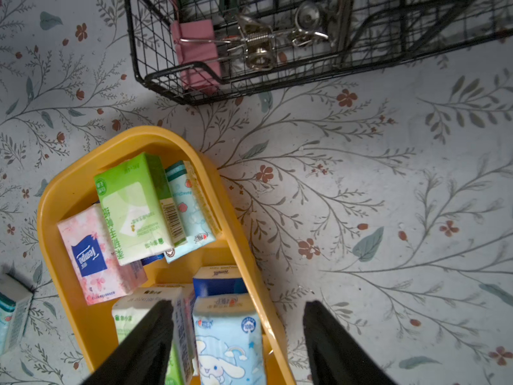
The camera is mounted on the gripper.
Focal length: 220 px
- State the distance between the gripper fingertips and the green packet at (139,211). Roughly is fine.
- That's about 4 in.
- Is the pale blue packet at (197,229) sitting left or right of the fingertips?
- I'm going with left.
- Would a 2 in advance of the TCP along its approach vector fall short of the pale blue packet at (197,229)?
- yes
